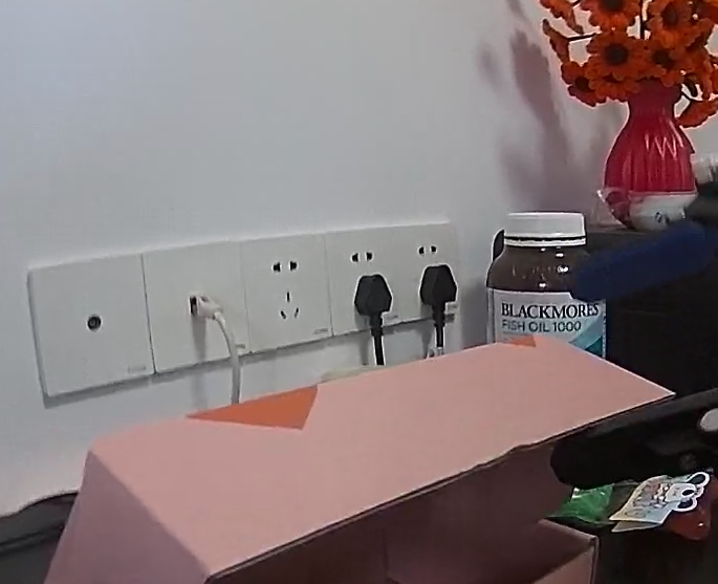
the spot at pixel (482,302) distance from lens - 80.3 centimetres
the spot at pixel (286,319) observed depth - 64.0 centimetres
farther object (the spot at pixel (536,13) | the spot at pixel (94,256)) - The spot at pixel (536,13)
